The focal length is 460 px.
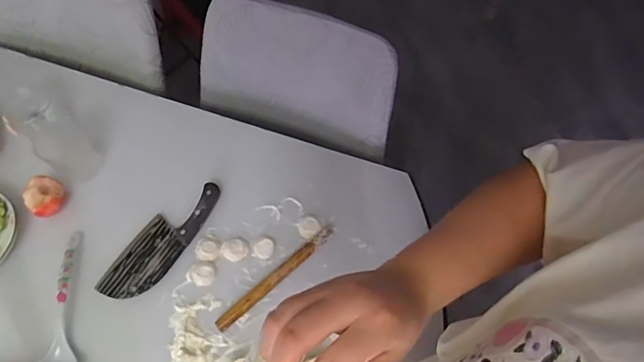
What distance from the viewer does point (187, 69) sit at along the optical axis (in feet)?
5.195

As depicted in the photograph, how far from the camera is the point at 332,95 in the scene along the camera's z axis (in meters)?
0.870

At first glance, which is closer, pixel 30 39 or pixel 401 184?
pixel 401 184

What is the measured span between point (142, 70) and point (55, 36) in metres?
0.216

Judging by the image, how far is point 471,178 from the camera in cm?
217.6

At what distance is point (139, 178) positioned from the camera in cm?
88.1

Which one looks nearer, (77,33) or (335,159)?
(335,159)

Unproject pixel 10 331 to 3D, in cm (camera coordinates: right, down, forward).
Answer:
(-50.3, 24.2, 74.7)

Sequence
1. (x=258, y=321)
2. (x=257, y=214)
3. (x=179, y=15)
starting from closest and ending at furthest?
(x=258, y=321) → (x=257, y=214) → (x=179, y=15)

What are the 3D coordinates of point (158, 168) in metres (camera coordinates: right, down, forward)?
(-0.311, -0.024, 0.882)

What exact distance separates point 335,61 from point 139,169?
422 millimetres

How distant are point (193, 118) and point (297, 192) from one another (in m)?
0.262

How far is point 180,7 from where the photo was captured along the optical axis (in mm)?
1435

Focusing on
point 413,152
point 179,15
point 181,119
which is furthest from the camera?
point 413,152

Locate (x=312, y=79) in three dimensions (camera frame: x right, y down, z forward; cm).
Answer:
(-1.8, -18.9, 86.3)

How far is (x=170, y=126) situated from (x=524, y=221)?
70.1 centimetres

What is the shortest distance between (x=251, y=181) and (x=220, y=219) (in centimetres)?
8.7

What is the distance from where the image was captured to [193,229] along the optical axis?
0.795 meters

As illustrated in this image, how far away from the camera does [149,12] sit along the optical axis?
94.0cm

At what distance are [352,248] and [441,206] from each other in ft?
4.661

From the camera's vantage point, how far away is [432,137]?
215.4 centimetres

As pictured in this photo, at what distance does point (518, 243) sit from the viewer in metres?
0.388
